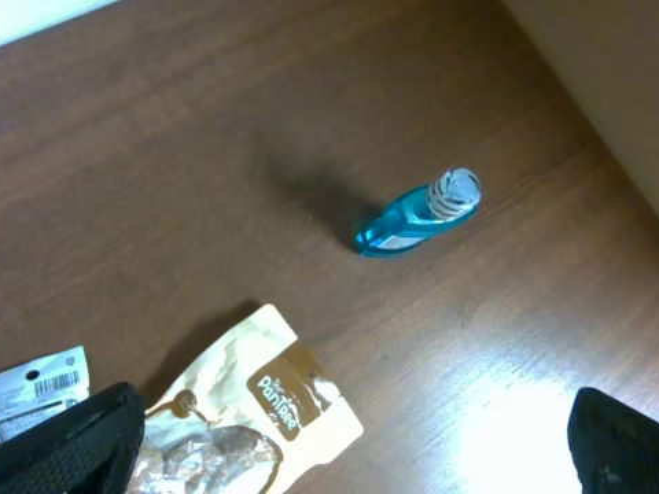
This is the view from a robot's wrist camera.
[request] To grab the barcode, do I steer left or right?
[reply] left
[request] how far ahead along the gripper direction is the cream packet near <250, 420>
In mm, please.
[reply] approximately 214 millimeters
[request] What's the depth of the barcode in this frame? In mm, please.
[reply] approximately 373 millimeters
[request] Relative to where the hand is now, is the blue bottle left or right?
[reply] right
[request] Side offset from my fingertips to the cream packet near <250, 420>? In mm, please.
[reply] left by 91 millimeters
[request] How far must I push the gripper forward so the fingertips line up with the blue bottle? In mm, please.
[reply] approximately 240 millimeters
